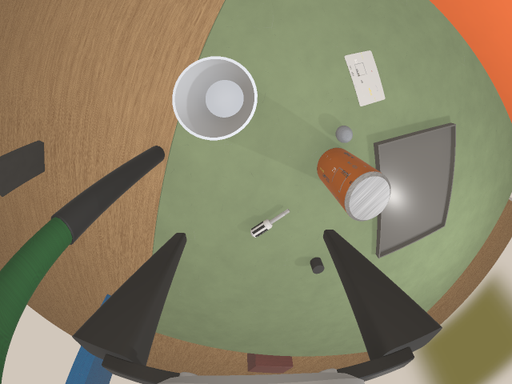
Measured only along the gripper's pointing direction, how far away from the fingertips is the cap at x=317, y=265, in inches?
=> About 7.7 in.
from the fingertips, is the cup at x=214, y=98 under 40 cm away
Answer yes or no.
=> Yes.
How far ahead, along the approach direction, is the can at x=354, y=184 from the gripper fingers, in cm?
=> About 9.6 cm.
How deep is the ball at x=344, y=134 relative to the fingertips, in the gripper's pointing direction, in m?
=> About 0.189 m.
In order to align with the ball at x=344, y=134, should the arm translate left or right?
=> Right.
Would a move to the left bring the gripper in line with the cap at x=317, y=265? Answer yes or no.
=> No.
